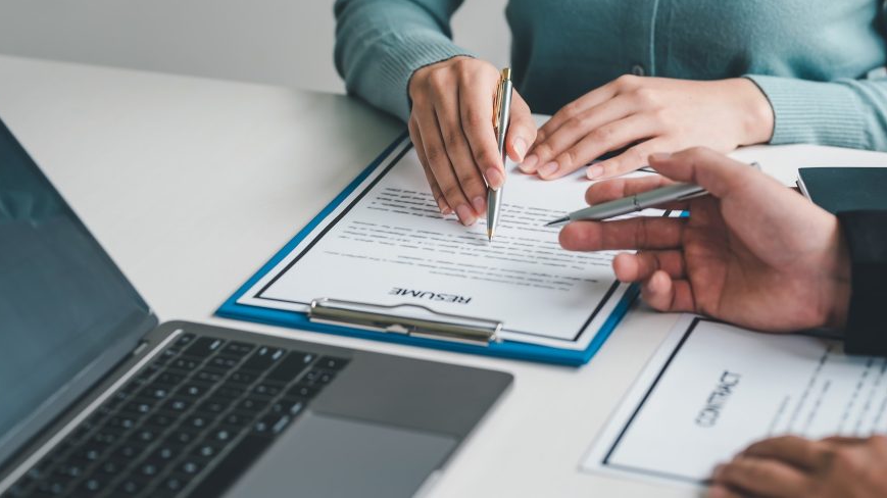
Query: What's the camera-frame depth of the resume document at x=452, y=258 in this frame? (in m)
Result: 1.175 m.
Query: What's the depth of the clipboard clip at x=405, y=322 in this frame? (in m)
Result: 1.091 m.
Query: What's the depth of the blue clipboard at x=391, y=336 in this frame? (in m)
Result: 1.091 m.
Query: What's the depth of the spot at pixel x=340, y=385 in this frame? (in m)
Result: 1.033 m.
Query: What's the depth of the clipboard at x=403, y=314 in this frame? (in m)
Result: 1.100 m.
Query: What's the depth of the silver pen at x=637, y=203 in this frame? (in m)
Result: 1.131 m.
